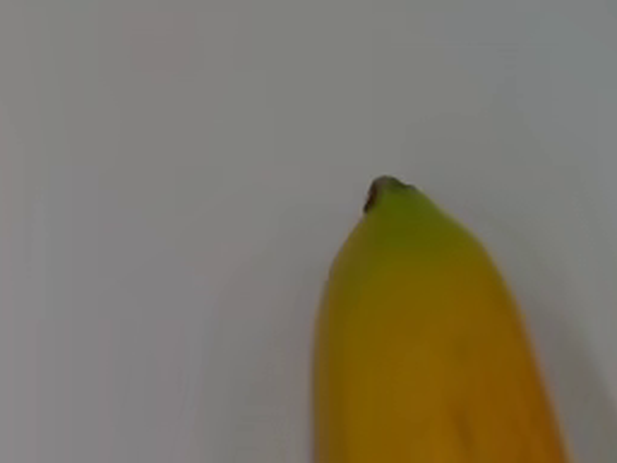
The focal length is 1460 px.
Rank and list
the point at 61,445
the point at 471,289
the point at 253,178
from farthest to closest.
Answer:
the point at 253,178 > the point at 61,445 > the point at 471,289

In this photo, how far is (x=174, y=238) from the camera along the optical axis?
267 mm

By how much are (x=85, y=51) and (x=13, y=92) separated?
0.68 inches

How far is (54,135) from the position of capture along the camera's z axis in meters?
0.284

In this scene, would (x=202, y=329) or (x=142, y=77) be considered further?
(x=142, y=77)

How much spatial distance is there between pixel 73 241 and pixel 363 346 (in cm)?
7.7

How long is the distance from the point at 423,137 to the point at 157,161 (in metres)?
0.051

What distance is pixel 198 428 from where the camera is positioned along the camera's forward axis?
244 millimetres

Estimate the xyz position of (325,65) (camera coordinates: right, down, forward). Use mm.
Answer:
(3, -33, 291)

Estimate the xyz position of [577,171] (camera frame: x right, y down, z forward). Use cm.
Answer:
(4.9, -1.1, 27.2)

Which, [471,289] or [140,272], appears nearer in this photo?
[471,289]

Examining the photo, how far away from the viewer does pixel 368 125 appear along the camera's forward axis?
0.281 metres

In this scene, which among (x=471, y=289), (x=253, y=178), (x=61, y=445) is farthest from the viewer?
(x=253, y=178)

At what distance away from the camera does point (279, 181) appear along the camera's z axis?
0.899 ft

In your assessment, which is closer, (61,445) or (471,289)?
(471,289)

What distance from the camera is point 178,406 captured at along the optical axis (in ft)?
0.810

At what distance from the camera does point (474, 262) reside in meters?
0.224

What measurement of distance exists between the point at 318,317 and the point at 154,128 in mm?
69

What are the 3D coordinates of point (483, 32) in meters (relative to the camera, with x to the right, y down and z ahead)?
(0.035, -0.040, 0.294)

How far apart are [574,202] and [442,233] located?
4.9cm

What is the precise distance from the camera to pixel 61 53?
29.7 cm

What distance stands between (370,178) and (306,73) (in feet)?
0.098

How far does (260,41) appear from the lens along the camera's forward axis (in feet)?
0.971
